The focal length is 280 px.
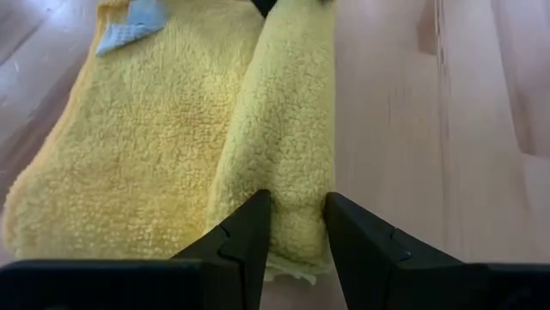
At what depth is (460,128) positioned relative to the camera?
13.8 centimetres

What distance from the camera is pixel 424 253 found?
62mm

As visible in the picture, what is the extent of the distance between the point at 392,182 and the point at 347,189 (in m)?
0.021

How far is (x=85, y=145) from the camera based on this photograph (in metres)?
0.115

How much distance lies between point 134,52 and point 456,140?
164mm

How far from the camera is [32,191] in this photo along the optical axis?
0.339ft

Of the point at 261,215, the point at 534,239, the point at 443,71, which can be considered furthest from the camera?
the point at 443,71

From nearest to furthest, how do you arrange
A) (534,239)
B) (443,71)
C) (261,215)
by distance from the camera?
(261,215) → (534,239) → (443,71)

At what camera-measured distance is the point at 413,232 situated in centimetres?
11.2

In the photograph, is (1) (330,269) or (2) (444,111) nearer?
(1) (330,269)

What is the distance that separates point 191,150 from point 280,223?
0.052 meters

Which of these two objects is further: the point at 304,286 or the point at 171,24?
the point at 171,24

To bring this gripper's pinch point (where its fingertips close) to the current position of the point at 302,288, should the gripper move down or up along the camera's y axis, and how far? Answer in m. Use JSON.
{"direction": "down", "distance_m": 0.032}

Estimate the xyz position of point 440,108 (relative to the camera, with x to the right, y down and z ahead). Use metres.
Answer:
(0.084, -0.025, 0.142)

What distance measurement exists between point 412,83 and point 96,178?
15.6cm

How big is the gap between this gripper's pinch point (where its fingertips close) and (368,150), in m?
0.042

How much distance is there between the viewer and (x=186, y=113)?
0.420 feet

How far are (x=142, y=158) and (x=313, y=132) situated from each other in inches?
2.86

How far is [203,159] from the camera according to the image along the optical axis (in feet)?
0.391

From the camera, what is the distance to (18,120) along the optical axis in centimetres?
11.5

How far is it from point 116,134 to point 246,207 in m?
0.072

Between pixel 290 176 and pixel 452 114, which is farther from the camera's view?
pixel 452 114

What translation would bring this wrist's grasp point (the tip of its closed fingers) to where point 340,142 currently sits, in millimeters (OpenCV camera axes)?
(18, -26, 16)

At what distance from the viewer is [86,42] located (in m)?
0.139

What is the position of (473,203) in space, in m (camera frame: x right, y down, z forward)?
(0.086, 0.020, 0.121)

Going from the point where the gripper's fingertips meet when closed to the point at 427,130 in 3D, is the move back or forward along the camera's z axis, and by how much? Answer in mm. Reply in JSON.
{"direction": "forward", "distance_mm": 25}

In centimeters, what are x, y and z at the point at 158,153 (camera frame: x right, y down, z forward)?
(-5.1, -0.2, 11.9)
